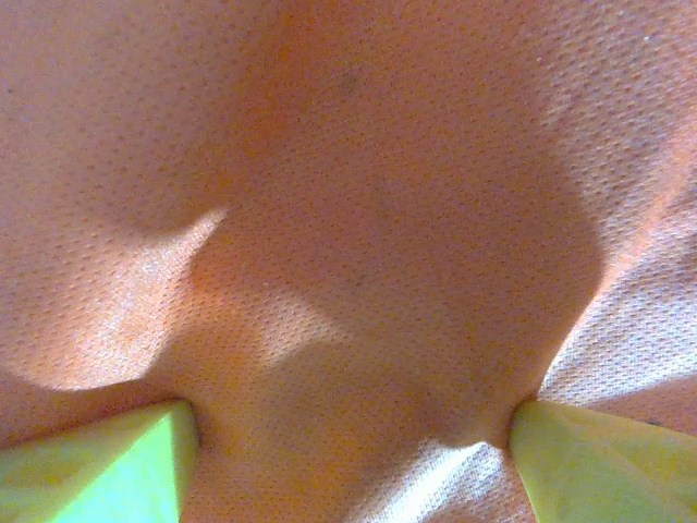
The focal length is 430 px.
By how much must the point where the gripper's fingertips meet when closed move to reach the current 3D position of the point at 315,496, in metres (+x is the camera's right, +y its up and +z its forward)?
(-0.009, -0.017, 0.000)

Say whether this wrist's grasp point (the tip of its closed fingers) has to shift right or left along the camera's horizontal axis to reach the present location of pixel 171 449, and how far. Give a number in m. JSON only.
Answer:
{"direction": "left", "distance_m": 0.036}

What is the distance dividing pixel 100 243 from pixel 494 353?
7.5 centimetres

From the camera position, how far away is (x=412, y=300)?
82 millimetres

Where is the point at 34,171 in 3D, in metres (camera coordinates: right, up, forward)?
(-0.049, 0.014, 0.065)

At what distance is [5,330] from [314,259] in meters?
0.053

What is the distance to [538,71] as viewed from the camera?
69 millimetres

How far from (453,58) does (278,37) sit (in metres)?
0.028

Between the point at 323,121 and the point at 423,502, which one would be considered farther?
the point at 423,502

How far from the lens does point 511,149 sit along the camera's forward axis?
73mm

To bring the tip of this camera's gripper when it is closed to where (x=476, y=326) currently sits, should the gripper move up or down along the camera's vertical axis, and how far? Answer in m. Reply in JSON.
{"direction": "up", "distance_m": 0.022}

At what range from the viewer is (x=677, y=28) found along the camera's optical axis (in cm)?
6.6

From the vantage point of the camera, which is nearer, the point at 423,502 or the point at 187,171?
the point at 187,171

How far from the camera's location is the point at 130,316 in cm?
7.7

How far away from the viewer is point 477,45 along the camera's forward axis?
0.068 meters

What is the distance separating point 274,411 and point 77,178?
56 mm

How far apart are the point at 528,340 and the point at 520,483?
0.038m

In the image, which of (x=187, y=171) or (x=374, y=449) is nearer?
(x=187, y=171)

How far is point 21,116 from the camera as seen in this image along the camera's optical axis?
0.209 ft

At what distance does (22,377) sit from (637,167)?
114 mm

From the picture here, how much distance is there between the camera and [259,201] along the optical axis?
7.6 centimetres

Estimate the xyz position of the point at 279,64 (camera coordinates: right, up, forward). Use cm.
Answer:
(-1.1, 3.1, 6.7)

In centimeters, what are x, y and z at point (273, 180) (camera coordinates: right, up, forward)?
(-1.3, 1.4, 7.5)

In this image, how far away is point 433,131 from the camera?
7.4 cm

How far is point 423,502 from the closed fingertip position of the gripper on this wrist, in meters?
0.026
